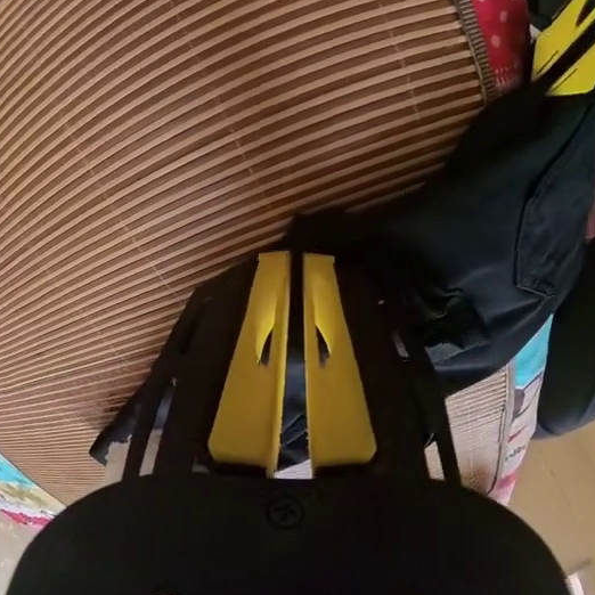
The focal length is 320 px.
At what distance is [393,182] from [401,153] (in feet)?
0.060

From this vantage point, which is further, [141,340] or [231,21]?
[141,340]

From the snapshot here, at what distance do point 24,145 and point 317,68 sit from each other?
0.197 m

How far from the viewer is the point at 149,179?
174mm

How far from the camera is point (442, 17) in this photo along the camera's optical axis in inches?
4.79

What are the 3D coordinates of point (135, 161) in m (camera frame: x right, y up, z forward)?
(-0.098, 0.079, 0.168)

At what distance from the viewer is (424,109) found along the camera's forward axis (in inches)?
6.02

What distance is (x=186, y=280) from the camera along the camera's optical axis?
216 millimetres

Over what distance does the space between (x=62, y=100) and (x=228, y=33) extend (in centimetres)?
11.1

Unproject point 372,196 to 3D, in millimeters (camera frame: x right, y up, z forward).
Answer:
(45, 60, 182)

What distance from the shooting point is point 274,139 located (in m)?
0.162

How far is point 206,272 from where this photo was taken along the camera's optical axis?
0.213m

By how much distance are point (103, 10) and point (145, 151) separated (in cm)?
9.0

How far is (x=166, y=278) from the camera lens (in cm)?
21.5

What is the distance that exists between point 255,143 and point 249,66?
4.2 centimetres

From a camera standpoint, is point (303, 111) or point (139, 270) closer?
point (303, 111)

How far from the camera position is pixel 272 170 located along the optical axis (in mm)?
173

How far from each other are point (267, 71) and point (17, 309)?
0.953 ft

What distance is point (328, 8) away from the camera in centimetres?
12.2

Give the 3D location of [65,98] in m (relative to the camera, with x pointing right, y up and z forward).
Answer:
(-0.142, 0.116, 0.141)
